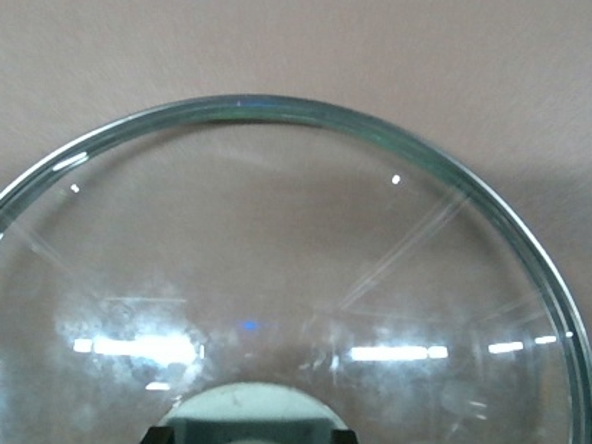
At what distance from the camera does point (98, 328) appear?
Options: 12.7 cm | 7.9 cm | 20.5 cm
20.5 cm
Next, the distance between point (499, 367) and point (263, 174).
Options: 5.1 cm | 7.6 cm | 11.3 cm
11.3 cm
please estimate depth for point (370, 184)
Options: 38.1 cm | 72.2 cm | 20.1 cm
20.1 cm
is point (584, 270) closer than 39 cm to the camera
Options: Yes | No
Yes
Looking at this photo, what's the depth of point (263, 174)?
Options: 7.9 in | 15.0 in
7.9 in
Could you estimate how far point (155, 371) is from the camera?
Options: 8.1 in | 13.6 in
8.1 in
